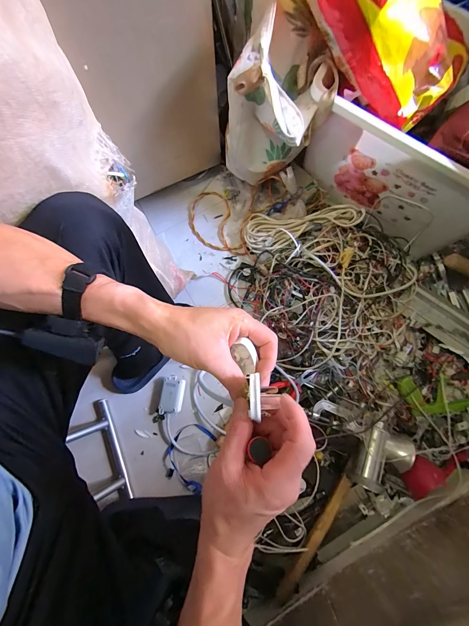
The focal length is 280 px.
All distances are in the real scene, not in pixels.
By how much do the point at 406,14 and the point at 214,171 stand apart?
1.703ft

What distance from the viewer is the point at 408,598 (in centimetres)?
41.7

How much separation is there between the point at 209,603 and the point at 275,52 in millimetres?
851

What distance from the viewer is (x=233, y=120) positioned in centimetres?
61.7

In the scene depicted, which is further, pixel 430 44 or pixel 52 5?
pixel 430 44

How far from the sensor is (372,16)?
1.477 ft

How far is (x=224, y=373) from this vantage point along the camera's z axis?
0.874ft

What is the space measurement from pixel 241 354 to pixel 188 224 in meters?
0.639

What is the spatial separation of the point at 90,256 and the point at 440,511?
0.824 m

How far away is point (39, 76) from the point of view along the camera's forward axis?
275 mm

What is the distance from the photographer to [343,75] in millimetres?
525

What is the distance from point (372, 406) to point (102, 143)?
2.505ft

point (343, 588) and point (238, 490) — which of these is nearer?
point (238, 490)

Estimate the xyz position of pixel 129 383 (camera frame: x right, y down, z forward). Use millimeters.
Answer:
(-271, 182, 714)

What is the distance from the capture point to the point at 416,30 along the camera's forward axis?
0.483 m

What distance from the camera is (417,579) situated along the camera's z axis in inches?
17.36

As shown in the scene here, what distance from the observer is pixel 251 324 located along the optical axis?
282 millimetres

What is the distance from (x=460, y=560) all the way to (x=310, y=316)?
488 mm

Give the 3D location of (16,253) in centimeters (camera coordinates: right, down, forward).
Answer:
(-21.0, -5.7, 26.5)

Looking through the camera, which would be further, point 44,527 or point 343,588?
point 343,588

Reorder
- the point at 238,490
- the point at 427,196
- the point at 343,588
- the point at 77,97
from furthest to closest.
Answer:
the point at 427,196 > the point at 343,588 > the point at 77,97 > the point at 238,490

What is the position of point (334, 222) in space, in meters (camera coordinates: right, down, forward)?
(0.265, -0.239, 0.732)

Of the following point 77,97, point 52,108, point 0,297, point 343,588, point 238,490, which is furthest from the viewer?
point 343,588
